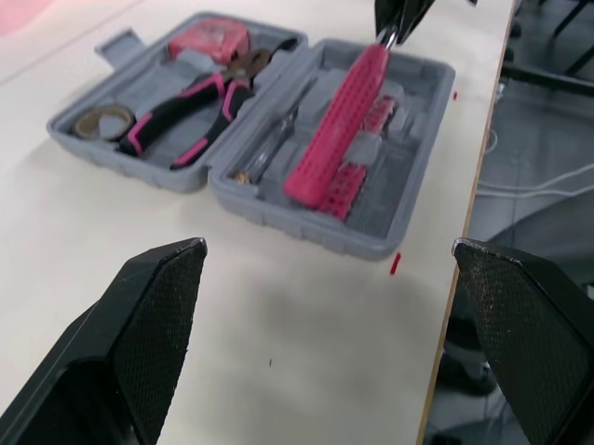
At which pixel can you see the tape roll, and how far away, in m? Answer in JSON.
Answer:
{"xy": [102, 122], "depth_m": 0.265}

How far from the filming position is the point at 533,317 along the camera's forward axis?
0.229ft

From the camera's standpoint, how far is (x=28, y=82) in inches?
12.12

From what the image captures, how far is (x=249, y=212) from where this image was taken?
213 mm

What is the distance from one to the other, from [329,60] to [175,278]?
0.29m

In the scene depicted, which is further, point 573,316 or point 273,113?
point 273,113

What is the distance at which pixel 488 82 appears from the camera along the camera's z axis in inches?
12.81

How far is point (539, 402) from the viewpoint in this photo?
0.07 metres

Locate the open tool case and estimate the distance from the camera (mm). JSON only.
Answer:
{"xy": [278, 217], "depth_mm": 204}

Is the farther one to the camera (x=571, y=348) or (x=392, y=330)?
(x=392, y=330)

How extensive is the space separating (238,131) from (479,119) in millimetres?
191

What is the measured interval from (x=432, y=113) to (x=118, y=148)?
0.22 metres

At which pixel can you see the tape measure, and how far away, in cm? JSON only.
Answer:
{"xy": [208, 36], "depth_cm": 32.4}

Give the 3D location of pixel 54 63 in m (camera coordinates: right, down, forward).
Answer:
(-0.218, -0.143, 0.327)

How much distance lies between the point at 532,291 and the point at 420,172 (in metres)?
0.16

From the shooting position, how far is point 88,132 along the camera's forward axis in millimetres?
256

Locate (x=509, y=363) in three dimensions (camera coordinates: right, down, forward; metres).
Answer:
(0.045, 0.030, 0.077)

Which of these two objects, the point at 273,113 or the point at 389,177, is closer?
the point at 389,177

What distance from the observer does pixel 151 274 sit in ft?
0.23

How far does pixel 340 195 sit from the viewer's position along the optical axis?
0.707 ft

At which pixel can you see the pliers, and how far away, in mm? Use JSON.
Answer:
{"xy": [185, 106], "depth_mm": 270}
